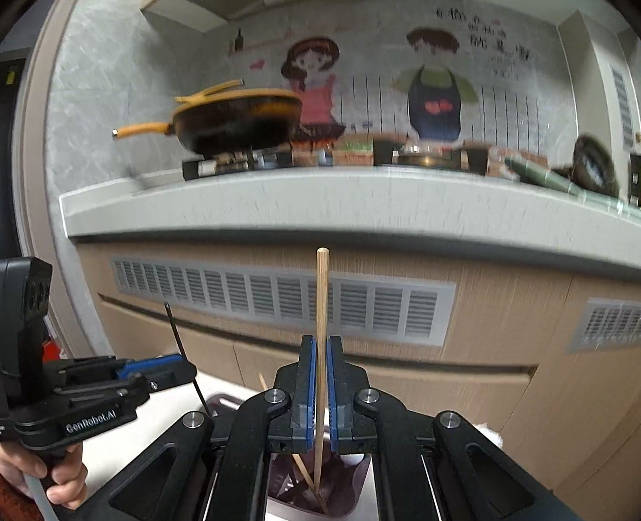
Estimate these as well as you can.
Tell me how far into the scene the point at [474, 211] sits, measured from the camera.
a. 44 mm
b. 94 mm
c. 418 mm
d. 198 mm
d

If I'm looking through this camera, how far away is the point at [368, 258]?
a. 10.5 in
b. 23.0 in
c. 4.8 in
a

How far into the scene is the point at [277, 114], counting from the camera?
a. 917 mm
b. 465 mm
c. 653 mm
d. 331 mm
b

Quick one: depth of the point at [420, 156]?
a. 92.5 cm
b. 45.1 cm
b

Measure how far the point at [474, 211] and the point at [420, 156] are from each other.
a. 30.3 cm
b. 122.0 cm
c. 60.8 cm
a

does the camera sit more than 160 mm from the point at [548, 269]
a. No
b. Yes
b

